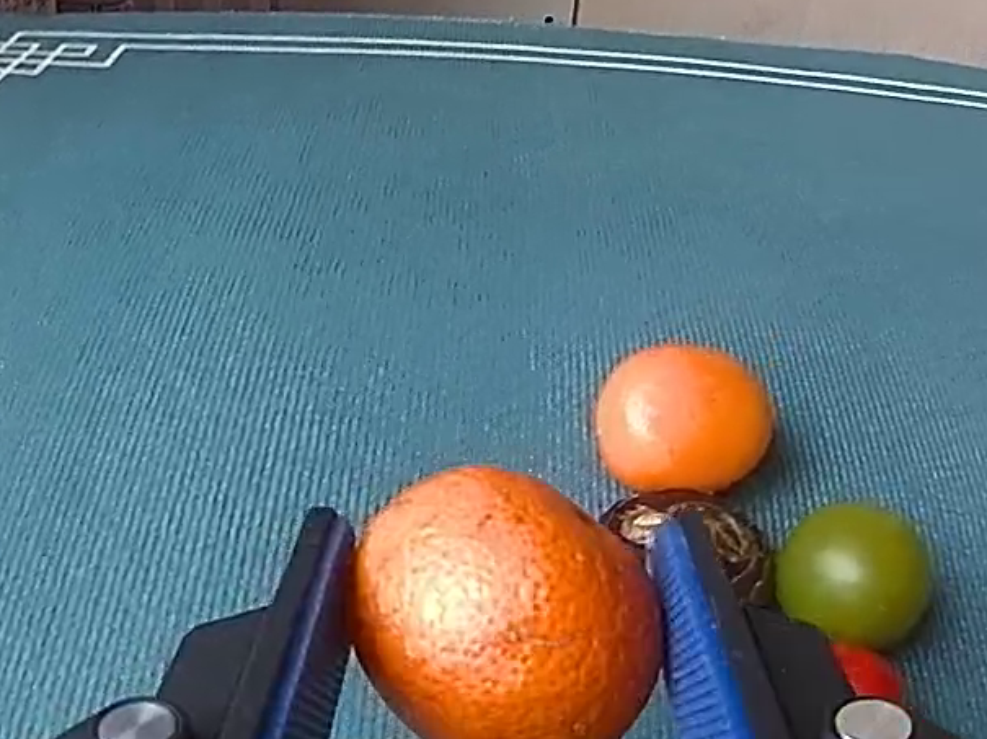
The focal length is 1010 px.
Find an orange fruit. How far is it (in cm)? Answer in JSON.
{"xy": [503, 620], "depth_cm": 9.9}
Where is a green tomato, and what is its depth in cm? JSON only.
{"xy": [855, 570], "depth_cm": 19.5}
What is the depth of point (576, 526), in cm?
10.9
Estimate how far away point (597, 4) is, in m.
1.40
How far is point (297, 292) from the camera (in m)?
0.28
